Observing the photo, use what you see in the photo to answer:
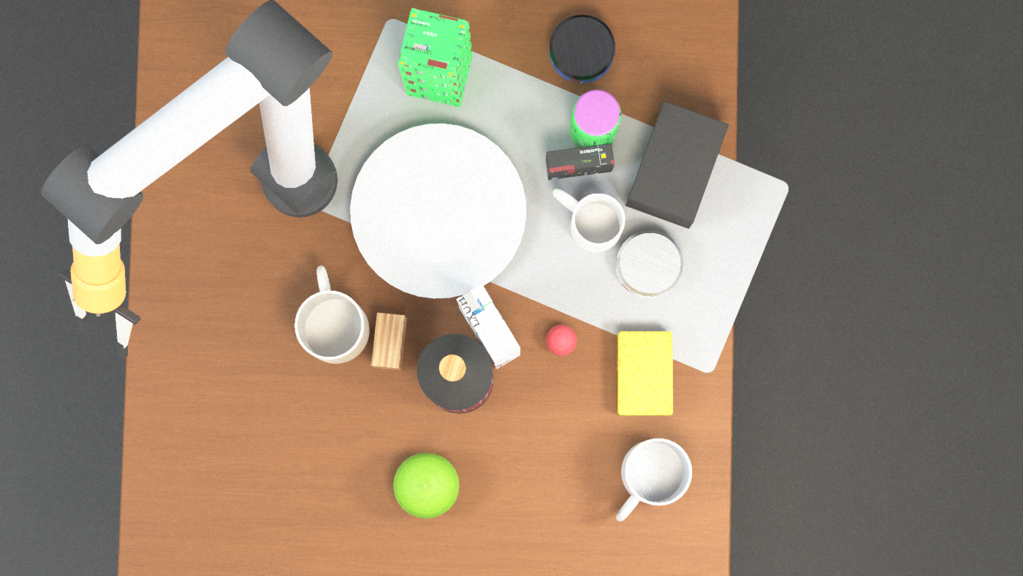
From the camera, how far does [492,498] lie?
9.142 ft

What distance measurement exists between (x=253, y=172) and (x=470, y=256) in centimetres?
30.0

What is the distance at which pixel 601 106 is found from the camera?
2.68 m

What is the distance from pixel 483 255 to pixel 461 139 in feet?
0.50

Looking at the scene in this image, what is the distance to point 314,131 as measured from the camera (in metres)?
2.83

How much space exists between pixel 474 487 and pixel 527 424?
0.10 meters

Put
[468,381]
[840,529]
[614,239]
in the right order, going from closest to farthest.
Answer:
1. [468,381]
2. [614,239]
3. [840,529]

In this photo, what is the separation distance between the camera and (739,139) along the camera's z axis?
3721 mm

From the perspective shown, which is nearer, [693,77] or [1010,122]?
[693,77]

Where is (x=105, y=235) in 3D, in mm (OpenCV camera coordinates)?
(-434, -56, 2334)

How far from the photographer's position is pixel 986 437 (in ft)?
12.06

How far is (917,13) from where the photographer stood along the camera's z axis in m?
3.74

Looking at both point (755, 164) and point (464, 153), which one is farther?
point (755, 164)

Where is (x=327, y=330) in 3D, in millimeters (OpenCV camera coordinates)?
(-236, 54, 2801)

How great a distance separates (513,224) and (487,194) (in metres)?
0.05

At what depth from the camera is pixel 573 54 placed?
2.80 meters

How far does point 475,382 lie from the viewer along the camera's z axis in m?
2.54
